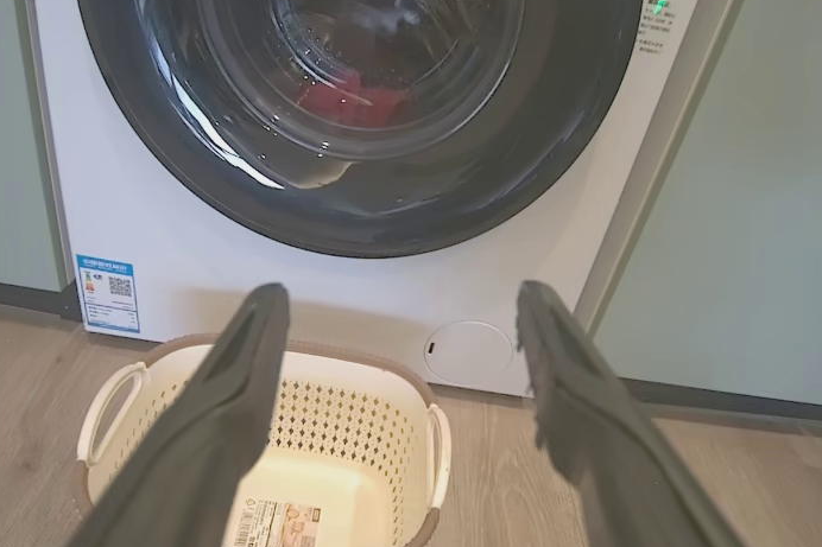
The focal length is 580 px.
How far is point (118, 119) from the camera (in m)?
0.590
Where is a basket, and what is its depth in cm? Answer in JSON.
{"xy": [346, 483], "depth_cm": 64.6}
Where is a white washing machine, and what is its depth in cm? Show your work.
Location: (361, 6)
Opposite edges: (46, 107), (653, 107)
Size in the image = 653 - 46 = 607 px
Physical size ≈ 60.8 cm
Distance = focal length · physical size / size in the image = 580 · 60.8 / 607 = 58.1 cm
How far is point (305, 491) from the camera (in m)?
0.630
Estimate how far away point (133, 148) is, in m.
0.607
